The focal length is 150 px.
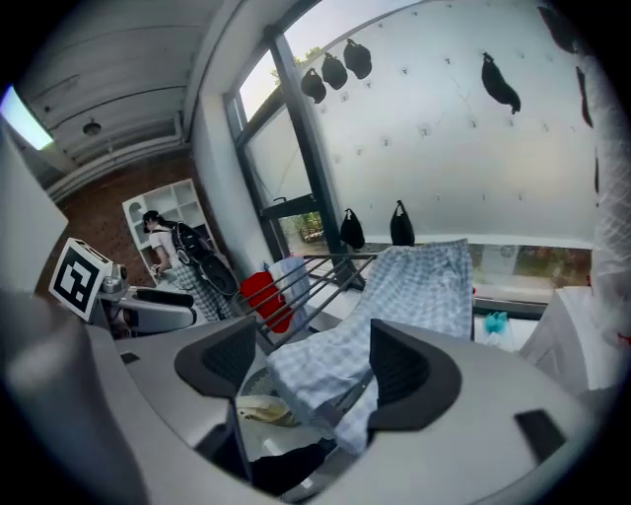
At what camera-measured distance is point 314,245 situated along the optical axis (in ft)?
4.189

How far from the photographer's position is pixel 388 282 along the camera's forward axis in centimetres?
32.5

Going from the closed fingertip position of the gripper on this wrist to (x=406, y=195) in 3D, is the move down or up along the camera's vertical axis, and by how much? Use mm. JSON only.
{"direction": "up", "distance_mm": 317}

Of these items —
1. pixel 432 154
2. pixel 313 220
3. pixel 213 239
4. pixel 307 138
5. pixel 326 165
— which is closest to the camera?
pixel 432 154

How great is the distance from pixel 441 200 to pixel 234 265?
2.565 metres

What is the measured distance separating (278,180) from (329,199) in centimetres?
54.9

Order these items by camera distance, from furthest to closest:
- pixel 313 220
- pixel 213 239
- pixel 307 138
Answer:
1. pixel 213 239
2. pixel 313 220
3. pixel 307 138

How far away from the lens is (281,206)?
1.231 m

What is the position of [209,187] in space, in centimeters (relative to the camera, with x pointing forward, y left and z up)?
(161.9, 134.1, 79.3)

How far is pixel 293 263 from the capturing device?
76.5 centimetres

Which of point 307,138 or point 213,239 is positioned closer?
point 307,138

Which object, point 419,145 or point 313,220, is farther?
point 313,220

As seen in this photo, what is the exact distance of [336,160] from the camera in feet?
2.642

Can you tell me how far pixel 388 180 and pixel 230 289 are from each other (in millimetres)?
1709

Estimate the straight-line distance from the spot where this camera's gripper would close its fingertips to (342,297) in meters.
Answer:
1.004

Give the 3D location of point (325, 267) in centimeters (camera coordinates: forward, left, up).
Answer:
(134.6, -11.7, -17.2)

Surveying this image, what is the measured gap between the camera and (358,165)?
0.737 metres

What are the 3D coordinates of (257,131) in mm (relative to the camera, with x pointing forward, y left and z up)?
(1070, 489, 1039)

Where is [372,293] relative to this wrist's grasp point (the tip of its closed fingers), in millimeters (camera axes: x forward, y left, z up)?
(215, -143, -49)

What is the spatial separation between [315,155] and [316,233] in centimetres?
57.4

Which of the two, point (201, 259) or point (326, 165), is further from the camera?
point (201, 259)

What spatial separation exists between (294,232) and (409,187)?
40.30 inches

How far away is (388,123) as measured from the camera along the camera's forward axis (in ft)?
1.746

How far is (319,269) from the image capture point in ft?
4.590

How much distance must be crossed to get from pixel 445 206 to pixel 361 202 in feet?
1.451

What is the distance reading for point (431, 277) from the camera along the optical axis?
0.284 meters

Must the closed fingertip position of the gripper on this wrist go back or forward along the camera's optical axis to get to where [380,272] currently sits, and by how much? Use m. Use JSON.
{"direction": "forward", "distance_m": 0.273}
